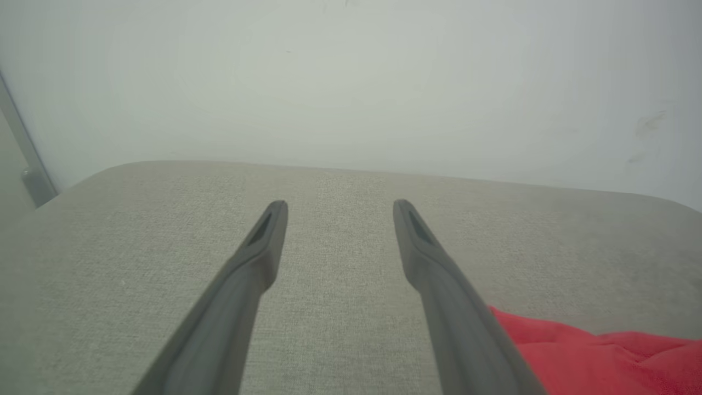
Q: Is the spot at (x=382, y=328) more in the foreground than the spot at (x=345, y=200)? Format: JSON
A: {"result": true}
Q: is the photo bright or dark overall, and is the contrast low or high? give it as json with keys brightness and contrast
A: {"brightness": "bright", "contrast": "low"}
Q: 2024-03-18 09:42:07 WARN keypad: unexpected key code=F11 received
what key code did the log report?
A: key code F11
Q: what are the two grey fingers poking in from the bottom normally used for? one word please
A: gripping
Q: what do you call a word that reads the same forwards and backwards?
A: it's called a palindrome.
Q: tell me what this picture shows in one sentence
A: a gripper's two grey fingers reach over a plain greyish surface against a pale wall, with some bunched red fabric in the bottom right corner.
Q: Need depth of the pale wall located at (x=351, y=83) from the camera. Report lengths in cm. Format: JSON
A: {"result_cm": 55.3}
